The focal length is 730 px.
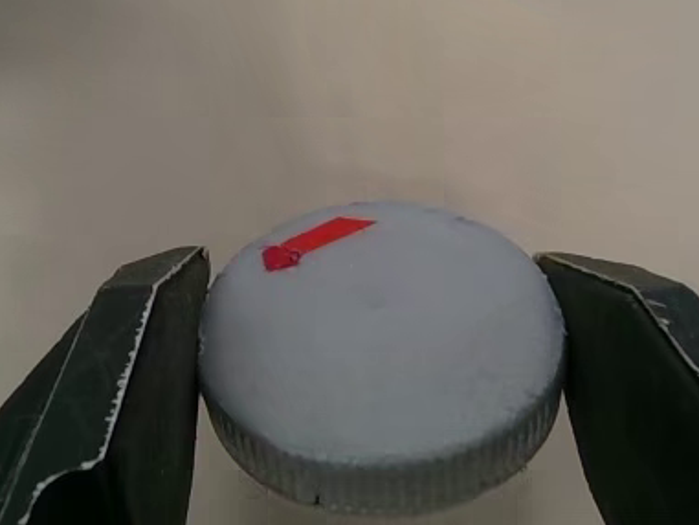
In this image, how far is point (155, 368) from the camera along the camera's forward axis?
0.242 ft

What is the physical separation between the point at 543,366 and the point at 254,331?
3.4 centimetres

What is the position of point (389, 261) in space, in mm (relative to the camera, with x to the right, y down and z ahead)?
(5, 0, 95)

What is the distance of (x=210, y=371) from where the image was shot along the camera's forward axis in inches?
3.46

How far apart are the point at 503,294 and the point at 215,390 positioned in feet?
0.121

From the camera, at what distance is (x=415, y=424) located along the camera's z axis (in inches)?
3.07

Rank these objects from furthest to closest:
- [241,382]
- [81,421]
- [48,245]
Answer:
[48,245] > [241,382] > [81,421]

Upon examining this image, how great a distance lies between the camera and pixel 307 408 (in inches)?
3.16

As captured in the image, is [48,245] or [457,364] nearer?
[457,364]

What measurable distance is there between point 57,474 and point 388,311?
4.3 centimetres

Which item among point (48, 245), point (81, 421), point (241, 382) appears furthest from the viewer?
point (48, 245)

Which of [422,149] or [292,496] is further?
[422,149]

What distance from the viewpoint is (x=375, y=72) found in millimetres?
148

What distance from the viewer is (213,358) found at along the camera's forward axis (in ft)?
0.290

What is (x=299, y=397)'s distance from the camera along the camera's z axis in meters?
0.081

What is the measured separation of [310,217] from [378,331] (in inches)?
0.90

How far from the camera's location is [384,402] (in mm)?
80

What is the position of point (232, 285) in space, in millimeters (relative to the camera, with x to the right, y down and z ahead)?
(-15, 3, 95)

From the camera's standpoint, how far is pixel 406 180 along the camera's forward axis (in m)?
0.134

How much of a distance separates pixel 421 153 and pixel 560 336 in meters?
0.058

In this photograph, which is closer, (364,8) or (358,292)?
(358,292)

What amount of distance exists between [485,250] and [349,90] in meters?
0.061

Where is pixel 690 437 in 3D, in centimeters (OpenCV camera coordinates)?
(3.0, 1.6, 6.7)
